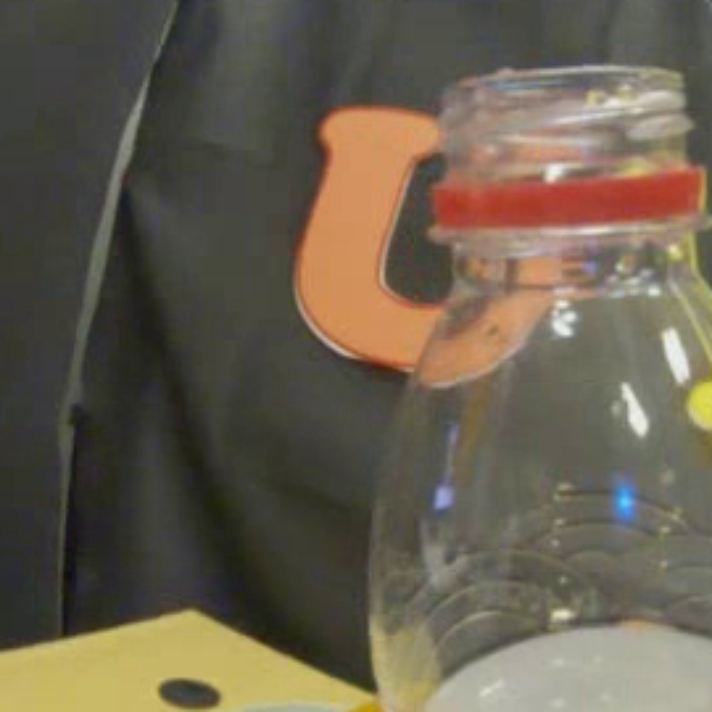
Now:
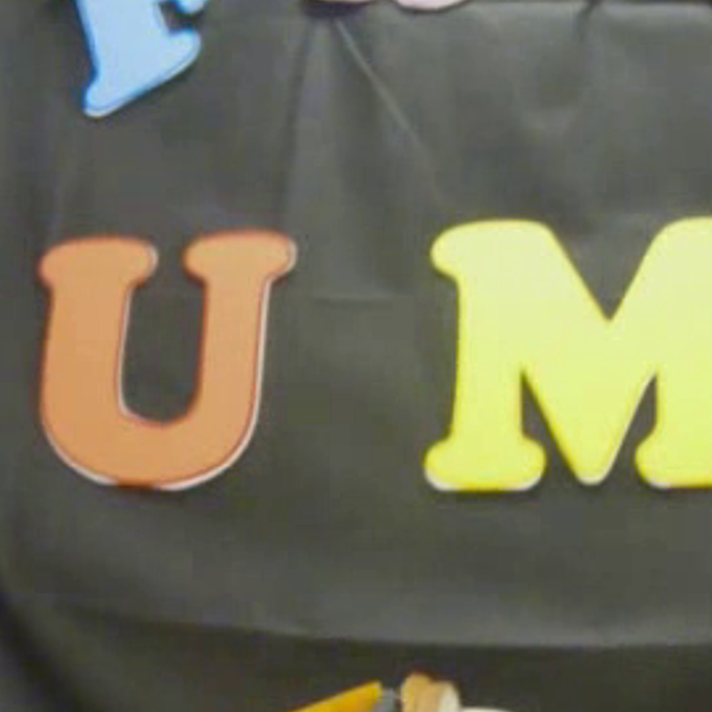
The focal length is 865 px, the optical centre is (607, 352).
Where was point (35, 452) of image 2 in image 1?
[279, 314]
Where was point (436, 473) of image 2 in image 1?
[700, 409]
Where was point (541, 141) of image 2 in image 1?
out of view
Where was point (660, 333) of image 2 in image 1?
out of view
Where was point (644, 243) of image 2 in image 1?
out of view
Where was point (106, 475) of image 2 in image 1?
[349, 349]
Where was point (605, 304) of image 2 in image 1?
out of view
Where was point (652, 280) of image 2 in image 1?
out of view
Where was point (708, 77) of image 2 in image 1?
out of view
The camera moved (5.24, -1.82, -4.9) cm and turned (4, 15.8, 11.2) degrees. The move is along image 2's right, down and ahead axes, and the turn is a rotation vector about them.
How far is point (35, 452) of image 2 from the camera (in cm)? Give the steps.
In image 1: (279, 314)
Lens distortion: too large to triangulate
Estimated depth: about 81.2 cm
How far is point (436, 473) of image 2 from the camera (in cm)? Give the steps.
In image 1: (700, 409)
Lens distortion: too large to triangulate
Estimated depth: about 78.3 cm
